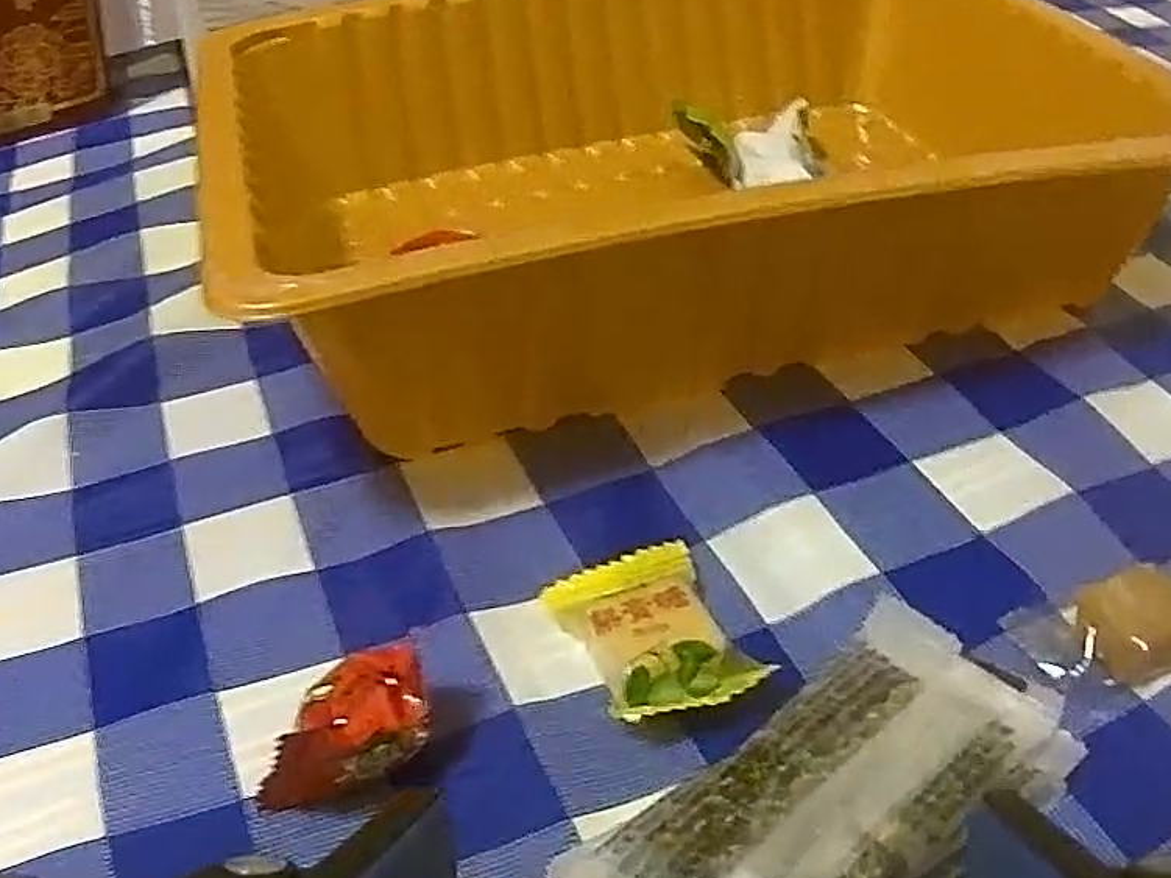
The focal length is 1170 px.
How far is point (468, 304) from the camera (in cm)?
23.6
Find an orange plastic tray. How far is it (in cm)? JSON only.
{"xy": [1061, 166], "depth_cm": 26.0}
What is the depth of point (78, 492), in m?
0.262
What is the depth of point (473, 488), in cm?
26.9
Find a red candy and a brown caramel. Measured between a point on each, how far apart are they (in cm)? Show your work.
Red candy: pixel (351, 735), depth ≈ 19.0 cm
Brown caramel: pixel (1131, 621), depth ≈ 22.3 cm
Difference in the image plane ≈ 14.6 cm
Depth difference = 22.3 − 19.0 = 3.3 cm
Straight-line distance = √(difference in the image plane² + depth difference²) = √(14.6² + 3.3²) = 15.0 cm
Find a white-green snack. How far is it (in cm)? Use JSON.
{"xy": [767, 145], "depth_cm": 35.5}
